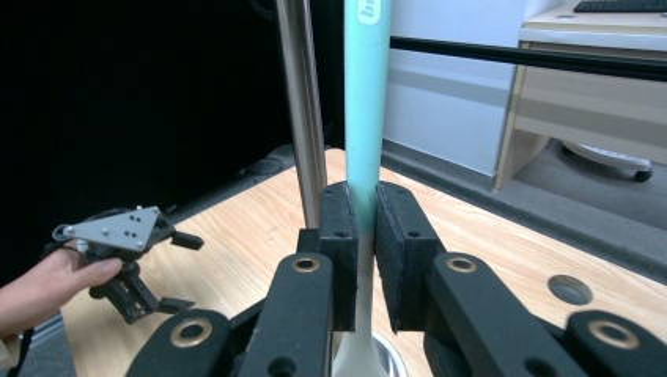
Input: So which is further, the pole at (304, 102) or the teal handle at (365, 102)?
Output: pole
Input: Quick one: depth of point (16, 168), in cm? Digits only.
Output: 110.9
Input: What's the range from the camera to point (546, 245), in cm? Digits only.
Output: 50.3
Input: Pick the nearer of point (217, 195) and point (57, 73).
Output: point (57, 73)
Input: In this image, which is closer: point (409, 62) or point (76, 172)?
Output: point (76, 172)
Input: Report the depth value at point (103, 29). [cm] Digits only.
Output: 112.7
